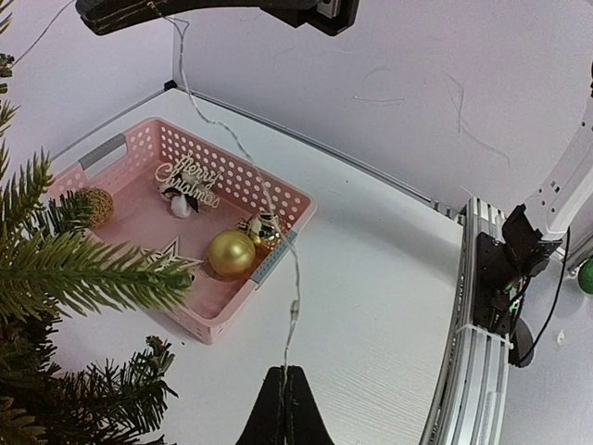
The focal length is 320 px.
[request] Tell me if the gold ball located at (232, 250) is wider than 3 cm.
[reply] yes
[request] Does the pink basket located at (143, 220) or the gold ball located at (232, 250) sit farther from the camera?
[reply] the pink basket
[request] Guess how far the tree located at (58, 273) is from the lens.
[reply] 3.6 in
